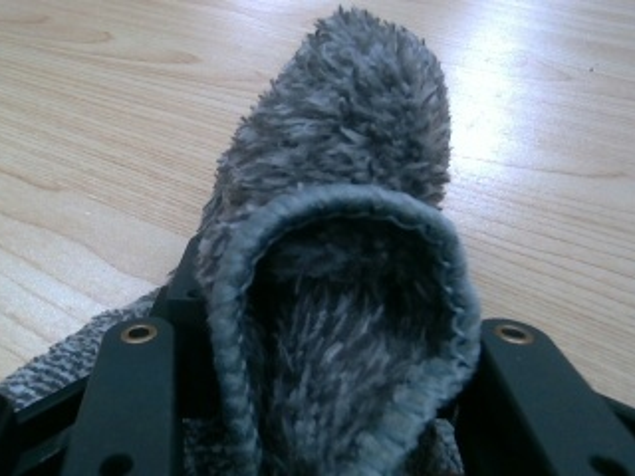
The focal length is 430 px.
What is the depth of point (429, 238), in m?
0.068
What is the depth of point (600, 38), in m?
0.218
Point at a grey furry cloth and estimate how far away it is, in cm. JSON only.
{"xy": [344, 306], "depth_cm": 7.3}
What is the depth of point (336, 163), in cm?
7.3
